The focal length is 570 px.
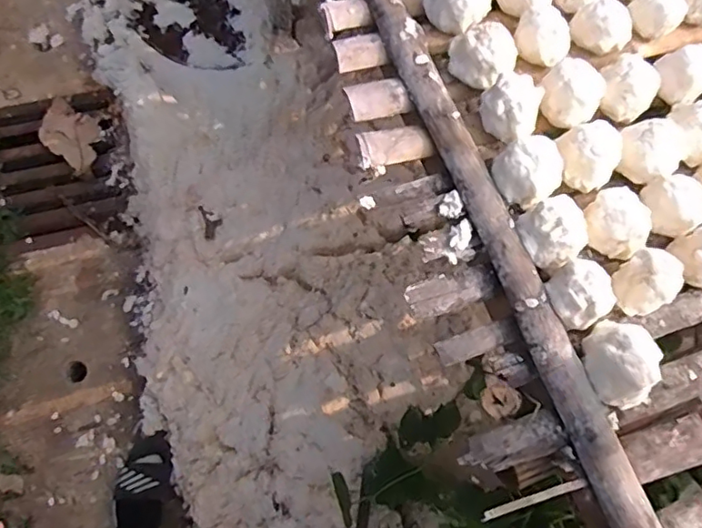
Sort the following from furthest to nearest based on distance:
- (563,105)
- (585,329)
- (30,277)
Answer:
(30,277)
(563,105)
(585,329)

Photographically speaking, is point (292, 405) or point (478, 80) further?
point (292, 405)

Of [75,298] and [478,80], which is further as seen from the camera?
[75,298]

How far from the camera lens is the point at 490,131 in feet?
2.26

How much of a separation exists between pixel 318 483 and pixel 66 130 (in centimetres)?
109.2

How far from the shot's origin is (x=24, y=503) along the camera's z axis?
1.19 meters

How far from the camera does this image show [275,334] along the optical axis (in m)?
1.23

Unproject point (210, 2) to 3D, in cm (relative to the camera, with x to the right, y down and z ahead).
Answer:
(-42.2, -78.6, 171.7)

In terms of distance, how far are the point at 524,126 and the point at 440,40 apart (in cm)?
17.9

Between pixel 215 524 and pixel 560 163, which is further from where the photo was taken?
pixel 215 524

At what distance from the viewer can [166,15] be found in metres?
1.69

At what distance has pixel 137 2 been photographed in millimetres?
1656

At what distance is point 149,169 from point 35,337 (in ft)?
1.57

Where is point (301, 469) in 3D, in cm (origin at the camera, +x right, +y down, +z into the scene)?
(-9.9, 40.9, 114.1)

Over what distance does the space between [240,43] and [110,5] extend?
36.8 cm

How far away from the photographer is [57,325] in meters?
1.33

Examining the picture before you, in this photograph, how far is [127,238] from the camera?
1.40 meters

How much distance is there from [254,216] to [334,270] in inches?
9.14

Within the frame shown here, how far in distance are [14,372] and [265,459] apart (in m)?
0.62

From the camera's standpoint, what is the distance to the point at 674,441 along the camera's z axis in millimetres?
590

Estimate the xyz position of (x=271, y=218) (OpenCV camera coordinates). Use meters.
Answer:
(-0.182, -0.105, 1.307)

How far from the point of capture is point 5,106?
148.6 centimetres

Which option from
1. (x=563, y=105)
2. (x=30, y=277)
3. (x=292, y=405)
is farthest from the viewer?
(x=30, y=277)
